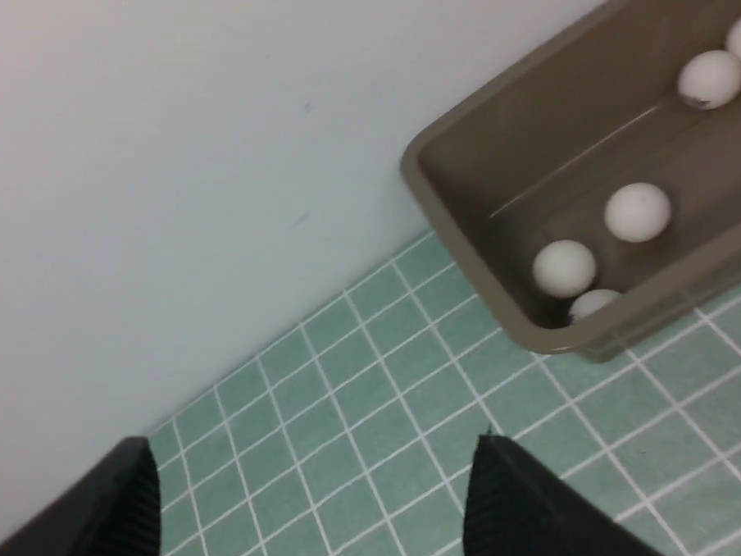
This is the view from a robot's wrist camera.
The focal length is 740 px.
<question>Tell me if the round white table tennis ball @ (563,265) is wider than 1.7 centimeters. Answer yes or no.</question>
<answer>Yes.</answer>
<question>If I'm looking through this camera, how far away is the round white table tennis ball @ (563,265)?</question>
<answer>The round white table tennis ball @ (563,265) is at a depth of 503 millimeters.</answer>
